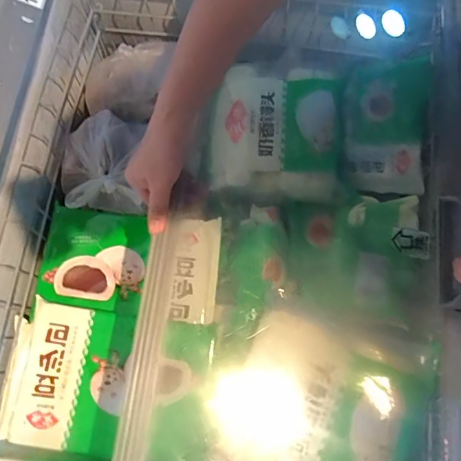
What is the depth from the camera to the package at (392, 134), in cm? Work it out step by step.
Edges: (388, 61), (381, 193)
Physical size across the line of sight: about 24.1 cm
Size in the image = sqrt((388 - 381)^2 + (193 - 61)^2) = 132 px
Focal length: about 430 px
Depth = focal length * physical size / size in the image = 430 * 24.1 / 132 = 78.5 cm
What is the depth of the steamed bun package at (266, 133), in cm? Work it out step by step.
Edges: (254, 67), (254, 201)
Physical size across the line of sight: about 25.0 cm
Size in the image = 201 - 67 = 134 px
Depth = focal length * physical size / size in the image = 430 * 25.0 / 134 = 80.2 cm
